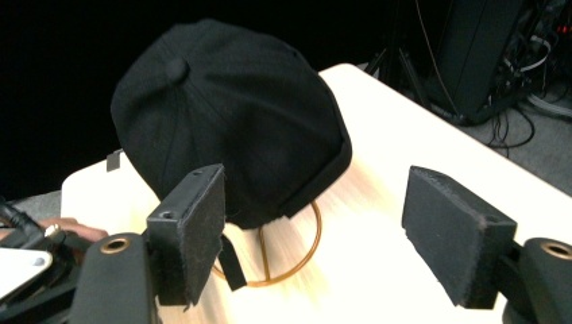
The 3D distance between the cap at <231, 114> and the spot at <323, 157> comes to 7.6 cm.
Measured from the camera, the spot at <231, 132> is 18.4 cm away.
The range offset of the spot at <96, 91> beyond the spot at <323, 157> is 79.9 cm.
